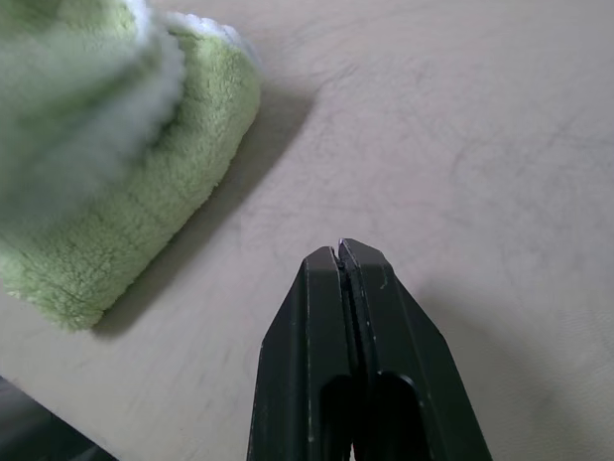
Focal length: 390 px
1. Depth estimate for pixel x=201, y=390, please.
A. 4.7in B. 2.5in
A. 4.7in
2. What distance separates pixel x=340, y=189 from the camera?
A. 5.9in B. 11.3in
A. 5.9in
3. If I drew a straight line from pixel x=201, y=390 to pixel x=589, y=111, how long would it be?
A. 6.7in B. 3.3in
A. 6.7in
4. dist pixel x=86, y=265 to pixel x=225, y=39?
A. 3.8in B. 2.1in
A. 3.8in
